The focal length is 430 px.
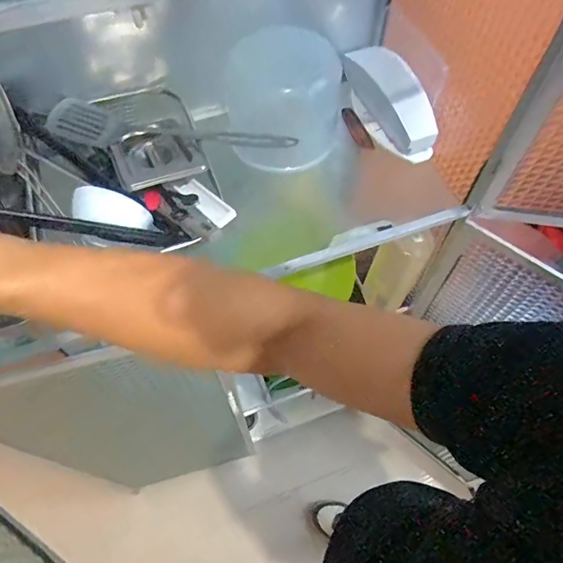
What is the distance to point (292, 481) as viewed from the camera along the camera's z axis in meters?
1.27

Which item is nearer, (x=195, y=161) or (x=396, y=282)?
(x=195, y=161)

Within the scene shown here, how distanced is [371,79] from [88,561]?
130.6 centimetres

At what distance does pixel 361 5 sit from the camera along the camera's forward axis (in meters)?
0.64

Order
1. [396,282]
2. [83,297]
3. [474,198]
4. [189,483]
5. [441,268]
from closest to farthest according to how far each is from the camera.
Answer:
[83,297]
[474,198]
[441,268]
[396,282]
[189,483]

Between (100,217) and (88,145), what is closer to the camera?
(100,217)

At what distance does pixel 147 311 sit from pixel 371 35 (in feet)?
1.98

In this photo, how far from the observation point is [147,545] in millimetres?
1182

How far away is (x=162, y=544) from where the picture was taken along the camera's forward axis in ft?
3.91

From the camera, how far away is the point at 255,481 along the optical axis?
1.27 meters

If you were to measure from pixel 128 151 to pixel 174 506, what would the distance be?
1051 mm

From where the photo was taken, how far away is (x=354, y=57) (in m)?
0.67

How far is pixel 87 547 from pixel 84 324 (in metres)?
1.16

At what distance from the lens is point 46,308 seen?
270 mm

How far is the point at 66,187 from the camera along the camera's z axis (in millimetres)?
550

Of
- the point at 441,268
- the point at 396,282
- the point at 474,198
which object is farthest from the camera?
the point at 396,282

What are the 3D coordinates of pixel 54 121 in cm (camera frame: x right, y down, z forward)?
(-30.8, -21.7, 58.0)

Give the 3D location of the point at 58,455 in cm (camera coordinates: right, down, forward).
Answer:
(-60.3, 47.0, 116.0)

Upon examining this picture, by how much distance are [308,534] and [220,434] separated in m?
0.37

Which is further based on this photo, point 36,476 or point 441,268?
point 36,476

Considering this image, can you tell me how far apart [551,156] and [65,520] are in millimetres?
1328

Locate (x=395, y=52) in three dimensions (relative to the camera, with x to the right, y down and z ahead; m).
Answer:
(0.173, -0.346, 0.648)

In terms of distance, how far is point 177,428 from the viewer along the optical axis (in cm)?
127.5
